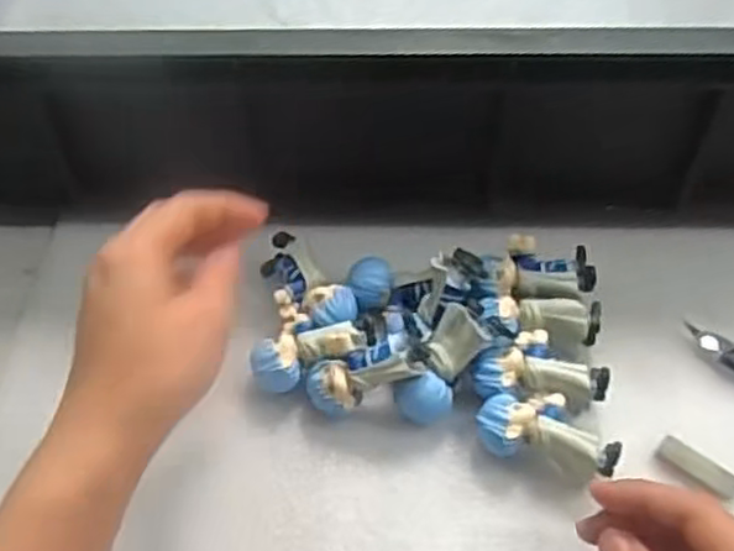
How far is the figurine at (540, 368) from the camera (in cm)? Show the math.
Edges: (472, 367), (610, 374)
True size ≈ 6.7 cm
Size in the image = √((610 − 472)² + (374 − 367)²) = 138 px
Focal length ≈ 830 px
Depth = focal length × true size ÷ size in the image = 830 × 6.7 ÷ 138 = 40.3 cm
